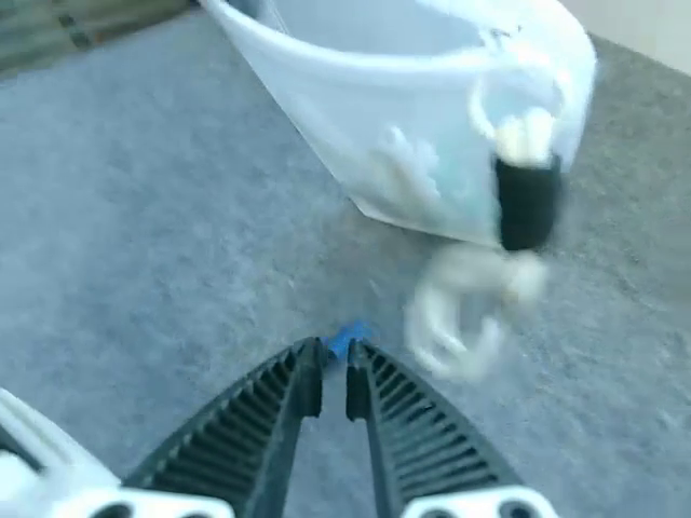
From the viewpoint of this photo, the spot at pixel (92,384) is 26.5 centimeters away.
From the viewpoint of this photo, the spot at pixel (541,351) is 26.0 centimeters away.
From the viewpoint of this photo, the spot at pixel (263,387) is 10.6 centimeters away.
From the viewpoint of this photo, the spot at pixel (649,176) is 33.6 centimeters away.
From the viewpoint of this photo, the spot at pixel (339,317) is 28.0 centimeters away.
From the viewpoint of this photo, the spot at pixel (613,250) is 29.7 centimeters away.
